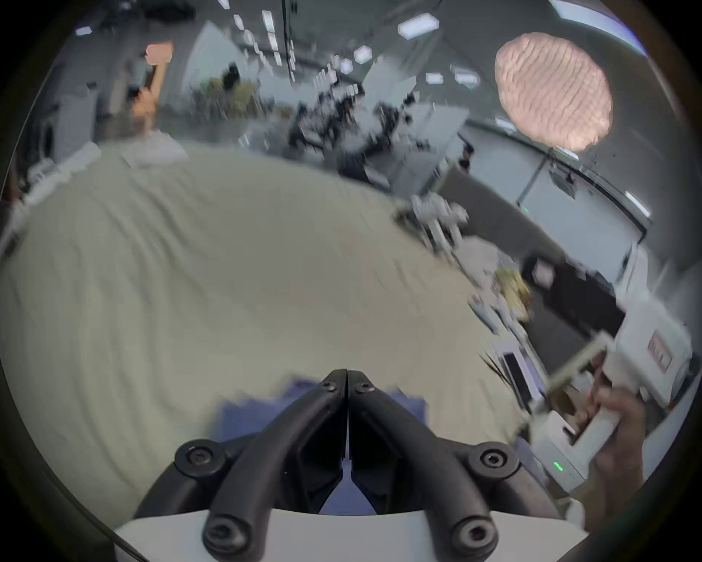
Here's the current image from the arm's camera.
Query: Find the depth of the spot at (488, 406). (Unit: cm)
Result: Its depth is about 30.6 centimeters.
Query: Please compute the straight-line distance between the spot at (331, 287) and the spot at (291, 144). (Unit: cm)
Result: Best guess: 402.7 centimeters.
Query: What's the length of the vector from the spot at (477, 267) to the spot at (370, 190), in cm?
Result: About 63.0 centimeters.
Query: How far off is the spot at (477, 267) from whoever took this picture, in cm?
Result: Estimated at 73.2 centimeters.
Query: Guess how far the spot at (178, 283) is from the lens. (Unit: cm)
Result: 22.1 centimeters, roughly.
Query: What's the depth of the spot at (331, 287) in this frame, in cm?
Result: About 35.9 centimeters from the camera.
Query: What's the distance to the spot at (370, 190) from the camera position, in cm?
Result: Somewhere near 100.0 centimeters.
